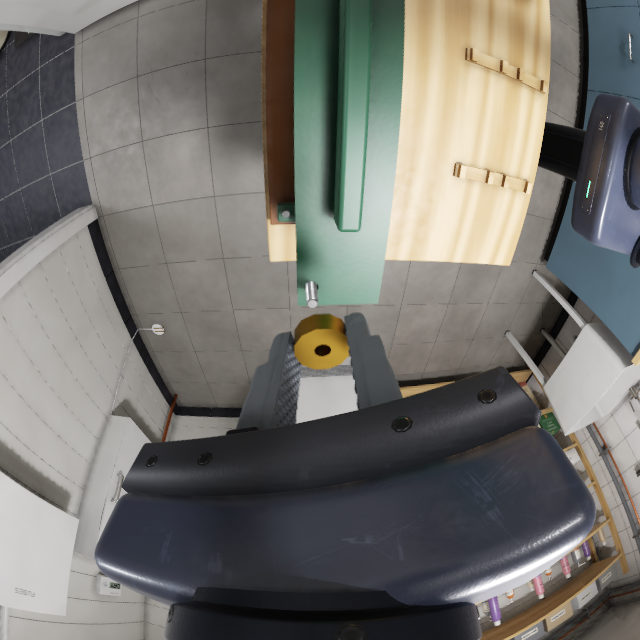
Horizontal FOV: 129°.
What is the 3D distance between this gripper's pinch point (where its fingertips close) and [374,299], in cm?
7.6

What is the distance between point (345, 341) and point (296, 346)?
0.082 ft

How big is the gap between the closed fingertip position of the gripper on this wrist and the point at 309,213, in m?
0.078

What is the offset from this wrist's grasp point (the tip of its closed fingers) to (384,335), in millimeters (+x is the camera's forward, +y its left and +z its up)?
(1475, -377, -81)

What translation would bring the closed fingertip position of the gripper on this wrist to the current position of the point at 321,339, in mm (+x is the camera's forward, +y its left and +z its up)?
(-15, 1, 1)

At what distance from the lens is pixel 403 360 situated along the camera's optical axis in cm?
178.7

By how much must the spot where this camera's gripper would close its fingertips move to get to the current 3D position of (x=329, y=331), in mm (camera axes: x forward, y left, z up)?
(-18, -3, 5)

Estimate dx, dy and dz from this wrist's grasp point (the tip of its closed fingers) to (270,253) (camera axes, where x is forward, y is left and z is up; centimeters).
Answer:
(24.9, 7.4, 10.8)

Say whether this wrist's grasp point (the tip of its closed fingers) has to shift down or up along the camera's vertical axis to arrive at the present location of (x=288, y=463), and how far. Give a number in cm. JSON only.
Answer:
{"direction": "down", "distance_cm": 2.1}

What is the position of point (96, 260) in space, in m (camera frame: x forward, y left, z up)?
(1.055, 1.085, 0.289)

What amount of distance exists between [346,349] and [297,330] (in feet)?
0.089

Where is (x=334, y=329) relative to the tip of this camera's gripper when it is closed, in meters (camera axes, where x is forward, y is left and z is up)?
(-0.018, -0.006, 0.006)

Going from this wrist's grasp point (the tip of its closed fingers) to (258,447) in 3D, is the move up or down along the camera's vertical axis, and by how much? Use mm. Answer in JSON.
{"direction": "down", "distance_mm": 21}

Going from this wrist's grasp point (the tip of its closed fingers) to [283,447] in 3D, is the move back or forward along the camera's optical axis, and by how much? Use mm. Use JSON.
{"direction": "back", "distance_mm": 94}

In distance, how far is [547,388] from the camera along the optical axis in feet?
4.142

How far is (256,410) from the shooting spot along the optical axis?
0.097m

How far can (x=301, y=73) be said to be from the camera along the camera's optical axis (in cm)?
11.3

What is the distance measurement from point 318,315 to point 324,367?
3.0 cm

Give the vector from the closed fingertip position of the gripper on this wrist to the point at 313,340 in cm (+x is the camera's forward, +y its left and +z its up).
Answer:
(-1.5, 0.4, 0.0)

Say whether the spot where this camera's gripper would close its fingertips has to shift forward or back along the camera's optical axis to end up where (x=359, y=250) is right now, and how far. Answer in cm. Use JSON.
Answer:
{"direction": "forward", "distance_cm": 3.2}
